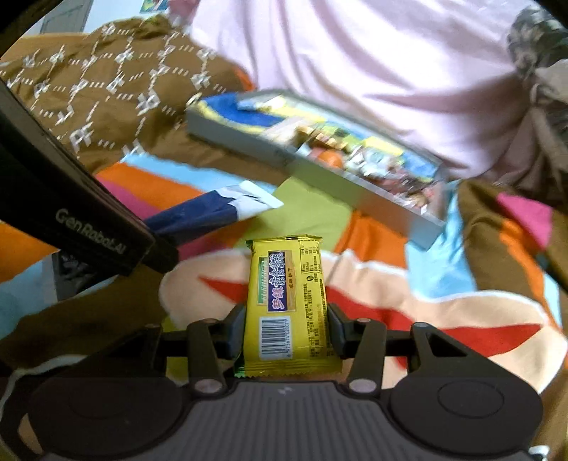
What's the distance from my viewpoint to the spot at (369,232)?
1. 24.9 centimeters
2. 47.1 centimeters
1.
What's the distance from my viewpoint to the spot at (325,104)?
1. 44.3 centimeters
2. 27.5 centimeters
1.
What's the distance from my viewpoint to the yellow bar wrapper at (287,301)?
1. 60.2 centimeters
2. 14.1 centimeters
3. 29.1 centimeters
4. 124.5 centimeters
2.
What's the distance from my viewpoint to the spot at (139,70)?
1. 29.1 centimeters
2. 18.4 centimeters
1.
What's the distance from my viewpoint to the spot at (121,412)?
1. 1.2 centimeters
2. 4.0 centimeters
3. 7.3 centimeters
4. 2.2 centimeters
2.
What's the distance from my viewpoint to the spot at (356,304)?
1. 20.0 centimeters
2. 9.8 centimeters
1.
